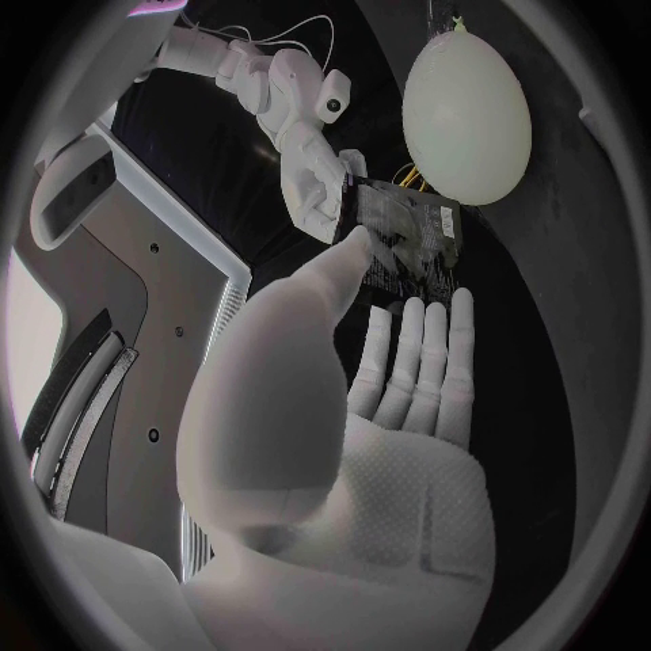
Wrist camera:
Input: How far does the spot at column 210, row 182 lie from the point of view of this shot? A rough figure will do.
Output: 111 cm
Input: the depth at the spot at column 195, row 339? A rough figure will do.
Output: 121 cm
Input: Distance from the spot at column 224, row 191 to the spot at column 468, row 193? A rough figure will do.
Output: 162 cm
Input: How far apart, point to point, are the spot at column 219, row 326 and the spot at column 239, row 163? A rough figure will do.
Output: 102 cm
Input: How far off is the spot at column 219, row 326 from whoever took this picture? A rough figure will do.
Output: 136 cm
